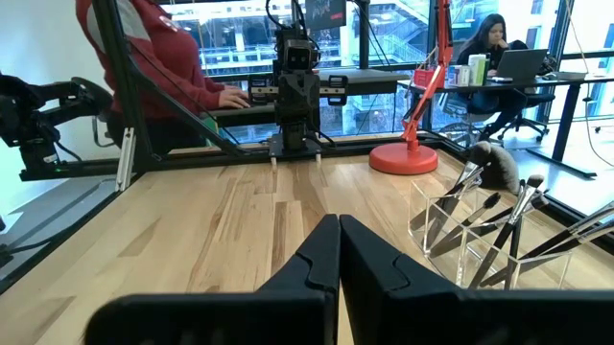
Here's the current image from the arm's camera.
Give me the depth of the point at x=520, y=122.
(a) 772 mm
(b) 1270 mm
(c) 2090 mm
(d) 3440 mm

(d) 3440 mm

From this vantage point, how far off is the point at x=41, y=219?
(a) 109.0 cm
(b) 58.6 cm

(b) 58.6 cm

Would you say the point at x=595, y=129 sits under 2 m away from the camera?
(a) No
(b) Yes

(a) No

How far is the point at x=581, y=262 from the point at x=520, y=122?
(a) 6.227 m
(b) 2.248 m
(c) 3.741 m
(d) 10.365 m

(c) 3.741 m

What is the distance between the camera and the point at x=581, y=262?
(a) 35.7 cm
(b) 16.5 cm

(a) 35.7 cm

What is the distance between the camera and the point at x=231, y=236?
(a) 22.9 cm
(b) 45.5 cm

(b) 45.5 cm

